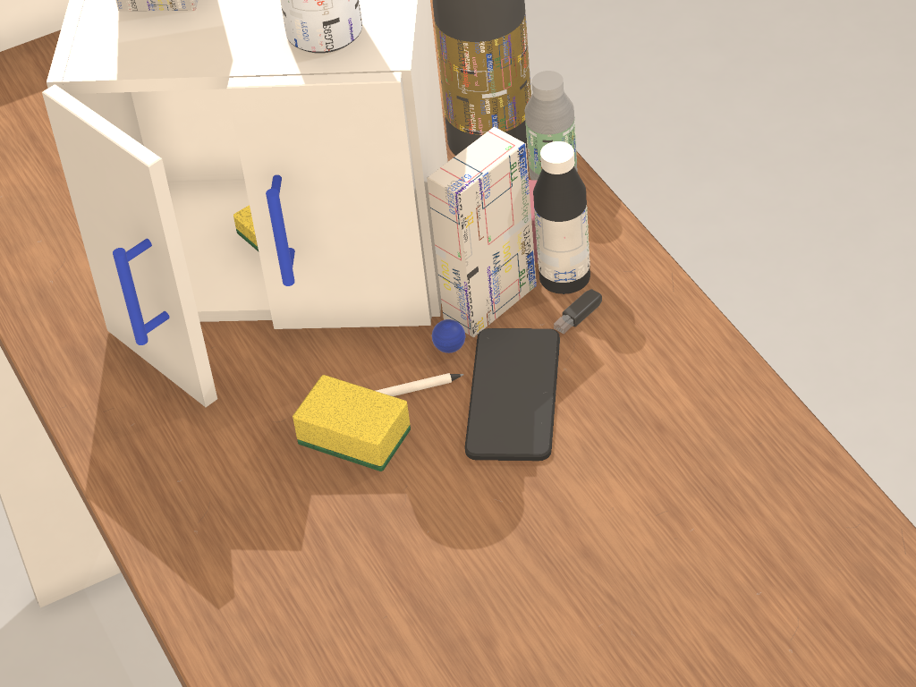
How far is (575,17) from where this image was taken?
3.783 metres

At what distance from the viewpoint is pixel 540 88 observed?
2080mm

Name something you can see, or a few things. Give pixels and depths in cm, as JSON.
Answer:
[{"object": "bottle", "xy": [561, 222], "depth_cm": 198.3}, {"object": "ball", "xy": [448, 335], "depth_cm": 198.4}]

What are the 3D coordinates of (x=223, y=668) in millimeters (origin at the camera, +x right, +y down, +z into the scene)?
(-190, 264, 1777)

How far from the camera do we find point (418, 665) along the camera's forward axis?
1.763 metres

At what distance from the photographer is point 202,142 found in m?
2.148

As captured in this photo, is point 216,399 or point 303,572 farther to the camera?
point 216,399

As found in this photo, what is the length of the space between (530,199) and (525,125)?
0.138 metres

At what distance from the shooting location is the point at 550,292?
80.75 inches

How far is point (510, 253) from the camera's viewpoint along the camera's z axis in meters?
1.998

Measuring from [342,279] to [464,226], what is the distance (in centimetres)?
13.9

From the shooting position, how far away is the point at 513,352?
198.9cm

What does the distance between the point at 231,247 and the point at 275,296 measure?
122 millimetres

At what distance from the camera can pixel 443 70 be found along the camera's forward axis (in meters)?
2.129

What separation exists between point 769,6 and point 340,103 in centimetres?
205.4

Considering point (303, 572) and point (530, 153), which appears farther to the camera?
point (530, 153)

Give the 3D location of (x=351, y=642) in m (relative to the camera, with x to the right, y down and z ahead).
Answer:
(-0.087, 0.244, 1.785)

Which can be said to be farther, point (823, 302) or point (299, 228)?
point (823, 302)
